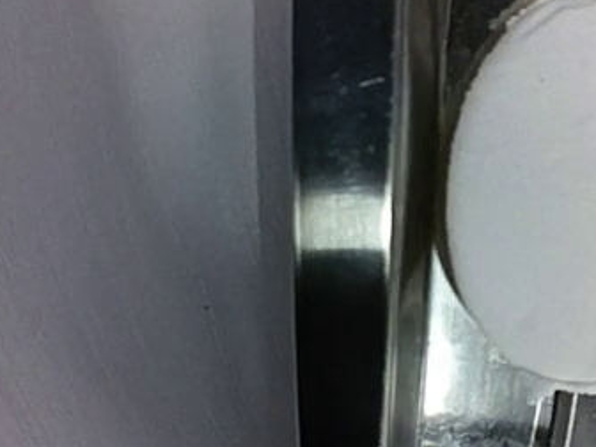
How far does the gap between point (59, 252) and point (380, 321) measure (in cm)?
4.2

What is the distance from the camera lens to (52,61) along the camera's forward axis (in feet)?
0.22

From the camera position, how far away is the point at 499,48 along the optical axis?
69 millimetres

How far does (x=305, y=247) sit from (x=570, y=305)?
1.52 inches

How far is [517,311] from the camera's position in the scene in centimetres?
7.7

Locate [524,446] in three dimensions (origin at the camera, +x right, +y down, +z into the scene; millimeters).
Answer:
(37, 37, 90)

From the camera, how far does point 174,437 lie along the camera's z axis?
8.5cm

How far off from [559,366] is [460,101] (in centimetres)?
4.2

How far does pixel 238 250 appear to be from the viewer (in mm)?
77

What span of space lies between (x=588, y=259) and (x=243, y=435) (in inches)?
2.19

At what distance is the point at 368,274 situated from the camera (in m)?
0.07

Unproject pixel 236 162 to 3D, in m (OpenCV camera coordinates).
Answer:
(-0.008, -0.008, 0.074)

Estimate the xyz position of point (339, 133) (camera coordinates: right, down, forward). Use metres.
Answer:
(0.005, -0.010, 0.068)

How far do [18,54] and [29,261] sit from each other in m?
0.03

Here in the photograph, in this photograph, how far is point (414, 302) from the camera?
79mm

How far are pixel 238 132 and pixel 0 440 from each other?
0.196 feet

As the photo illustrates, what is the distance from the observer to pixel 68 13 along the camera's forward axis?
67mm

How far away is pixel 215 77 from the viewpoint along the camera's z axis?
0.234 ft
